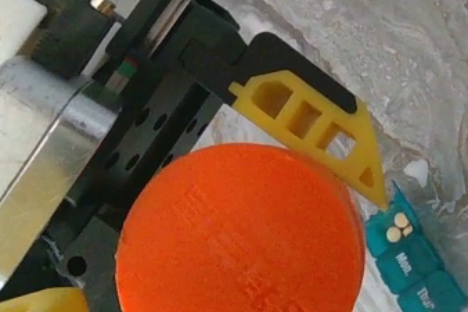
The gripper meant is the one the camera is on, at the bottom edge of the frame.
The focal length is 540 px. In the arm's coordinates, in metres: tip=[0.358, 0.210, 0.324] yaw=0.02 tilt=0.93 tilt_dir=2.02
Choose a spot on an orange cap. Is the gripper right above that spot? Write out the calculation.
Orange cap: pixel (240, 257)
Going straight down, the gripper lands at: (342, 309)
Error right in the picture ≈ -0.017 m
Error up in the picture ≈ 0.010 m
Picture right, in the arm's axes = (cos(yaw), sin(yaw)) = (cos(0.02), sin(0.02)) = (1.000, 0.020)
Picture up, in the arm's axes = (-sin(yaw), cos(yaw)) = (-0.020, 1.000)
Move = error right · picture right + error up · picture up = -0.017 · (1.000, 0.020) + 0.010 · (-0.020, 1.000) = (-0.017, 0.010) m
Target = tip + move = (0.358, 0.210) + (-0.017, 0.010) = (0.341, 0.220) m
Length of the move = √((-0.017)² + 0.010²) = 0.01972 m
Lined up (within 0.02 m)? 0.01972 < 0.02, so yes
